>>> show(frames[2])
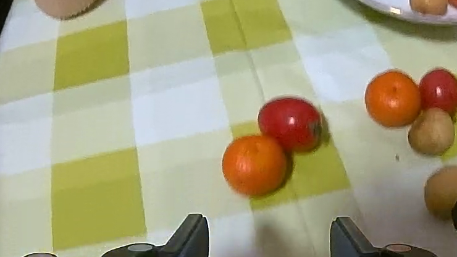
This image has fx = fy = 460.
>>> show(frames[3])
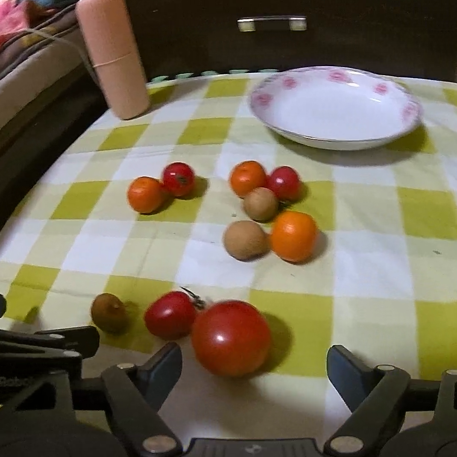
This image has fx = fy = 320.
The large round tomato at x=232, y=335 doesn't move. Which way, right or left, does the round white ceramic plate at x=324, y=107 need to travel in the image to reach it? Left
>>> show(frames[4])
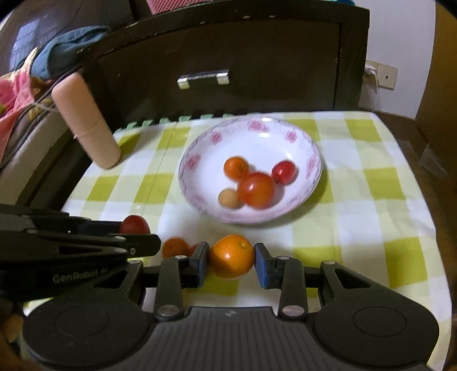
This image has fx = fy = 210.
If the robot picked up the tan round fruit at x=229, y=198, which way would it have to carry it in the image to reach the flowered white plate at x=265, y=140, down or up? Up
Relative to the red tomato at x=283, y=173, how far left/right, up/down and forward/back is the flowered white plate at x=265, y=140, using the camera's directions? Left 1.0 cm, up 5.5 cm and forward 5.8 cm
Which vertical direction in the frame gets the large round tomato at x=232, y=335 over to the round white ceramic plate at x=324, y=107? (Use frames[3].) Up
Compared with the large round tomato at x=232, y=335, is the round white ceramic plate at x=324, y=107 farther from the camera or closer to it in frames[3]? Farther
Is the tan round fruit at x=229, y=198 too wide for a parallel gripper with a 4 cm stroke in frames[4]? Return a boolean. False
